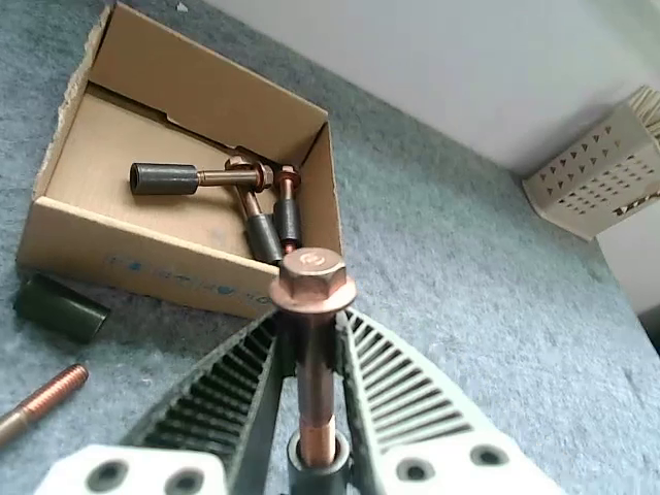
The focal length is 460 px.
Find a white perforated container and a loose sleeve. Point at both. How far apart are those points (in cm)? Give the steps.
White perforated container: pixel (607, 171), depth ~ 57.0 cm
Loose sleeve: pixel (58, 306), depth ~ 19.7 cm
Offset across the image ~ 46.9 cm
Depth offset = 57.0 - 19.7 = 37.3 cm
Straight-line distance = sqrt(offset across the image**2 + depth offset**2) = sqrt(46.9**2 + 37.3**2) = 59.9 cm
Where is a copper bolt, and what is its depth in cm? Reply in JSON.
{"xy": [312, 339], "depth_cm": 11.4}
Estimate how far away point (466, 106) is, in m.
0.55
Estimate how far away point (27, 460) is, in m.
0.17
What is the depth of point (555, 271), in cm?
56.6
